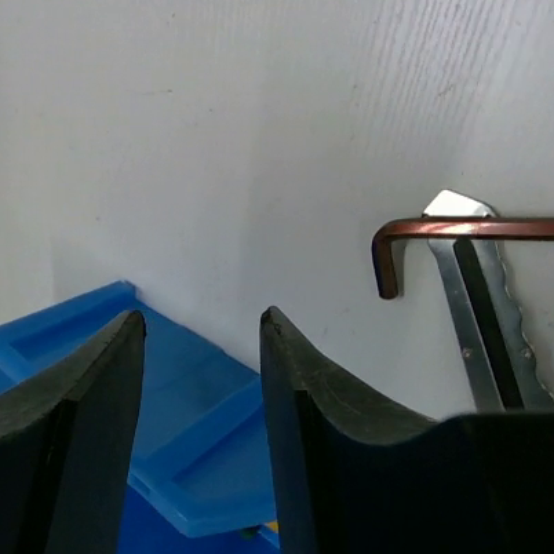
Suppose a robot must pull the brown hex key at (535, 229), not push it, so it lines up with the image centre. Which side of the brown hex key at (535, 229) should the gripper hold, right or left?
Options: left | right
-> left
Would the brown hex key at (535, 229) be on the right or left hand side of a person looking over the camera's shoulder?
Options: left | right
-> right
